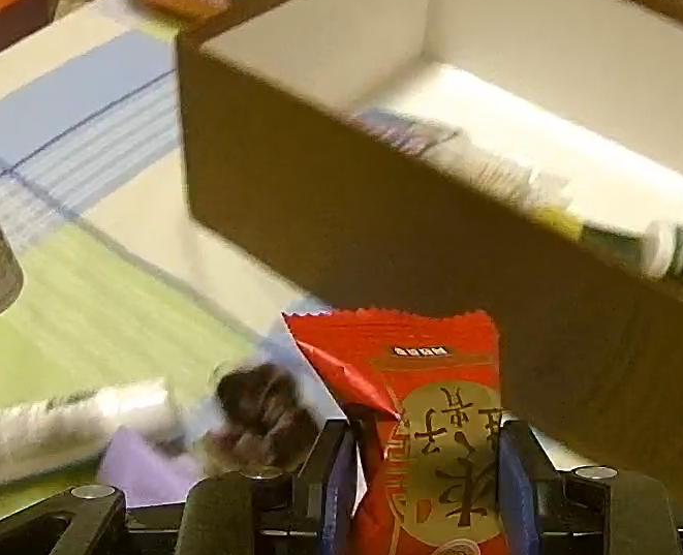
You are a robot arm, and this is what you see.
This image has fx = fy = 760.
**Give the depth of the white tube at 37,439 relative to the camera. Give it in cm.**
Roughly 30.9 cm.

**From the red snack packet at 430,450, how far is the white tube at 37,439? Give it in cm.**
Roughly 24.1 cm in a straight line.

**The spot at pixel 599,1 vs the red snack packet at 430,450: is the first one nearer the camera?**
Nope

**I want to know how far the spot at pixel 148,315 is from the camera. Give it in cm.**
The spot at pixel 148,315 sits about 38.6 cm away.

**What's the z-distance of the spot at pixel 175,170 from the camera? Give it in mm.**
About 466 mm from the camera.

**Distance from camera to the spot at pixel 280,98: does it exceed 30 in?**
Nope

